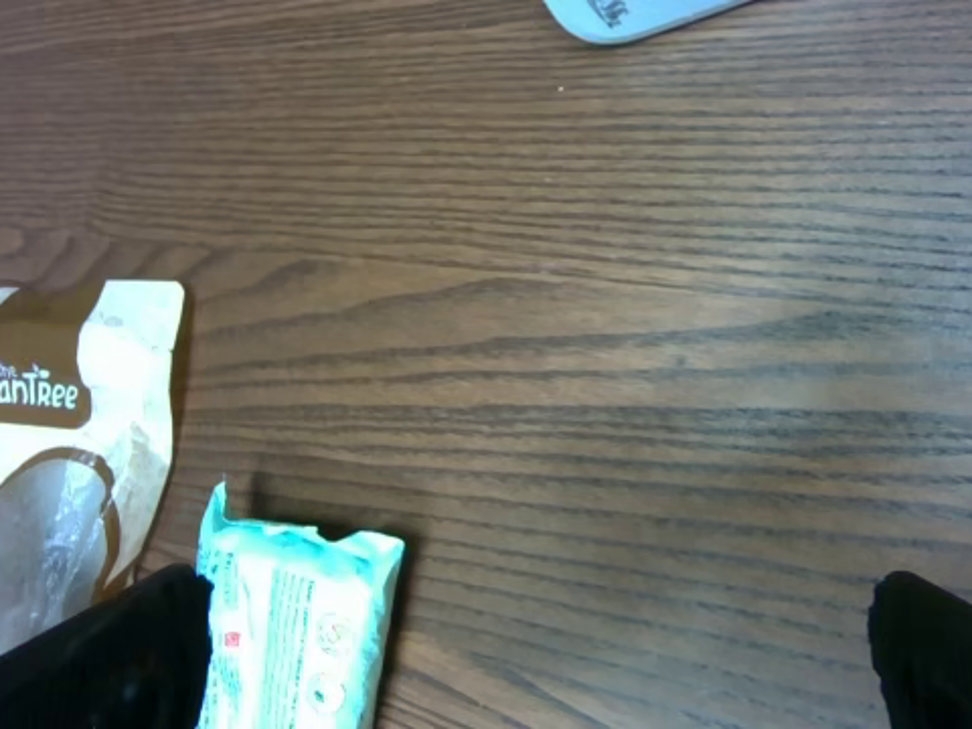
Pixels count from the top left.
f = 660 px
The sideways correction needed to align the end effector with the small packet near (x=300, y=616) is 8.0 centimeters to the left.
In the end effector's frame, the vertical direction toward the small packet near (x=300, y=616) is down.
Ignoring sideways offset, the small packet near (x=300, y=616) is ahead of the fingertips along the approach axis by 7.9 centimeters.
